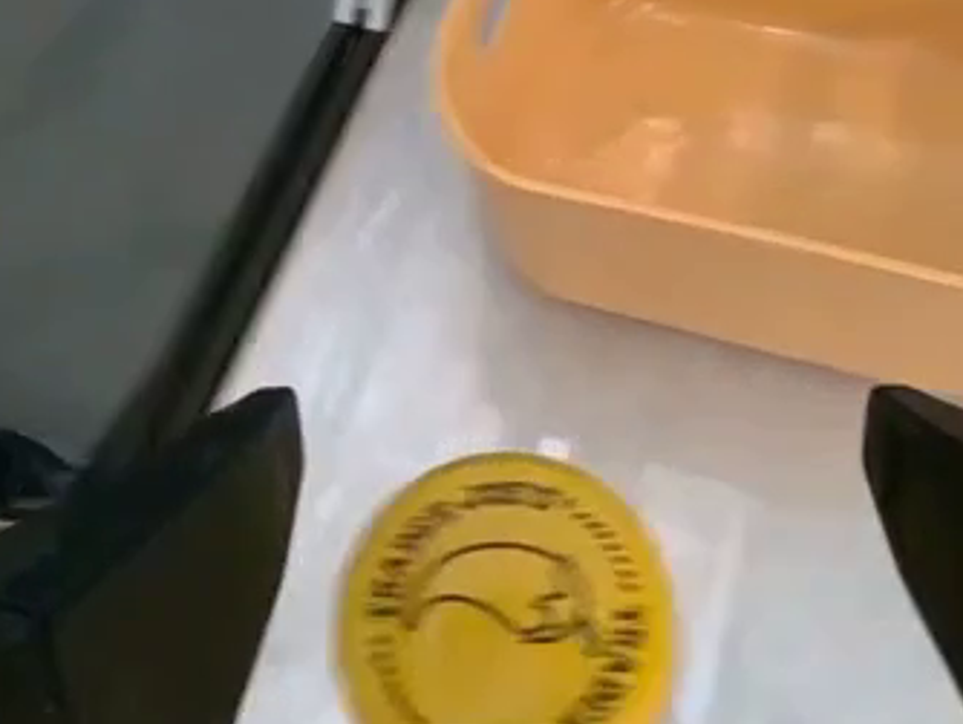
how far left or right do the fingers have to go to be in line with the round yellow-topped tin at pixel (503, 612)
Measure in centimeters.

It's 1.1 cm left.

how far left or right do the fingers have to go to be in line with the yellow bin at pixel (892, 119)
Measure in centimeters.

It's 11.2 cm right.

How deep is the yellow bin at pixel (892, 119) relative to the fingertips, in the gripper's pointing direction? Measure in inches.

The yellow bin at pixel (892, 119) is 7.8 in ahead.

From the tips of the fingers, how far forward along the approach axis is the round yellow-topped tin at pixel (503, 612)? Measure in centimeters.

Approx. 1.0 cm.

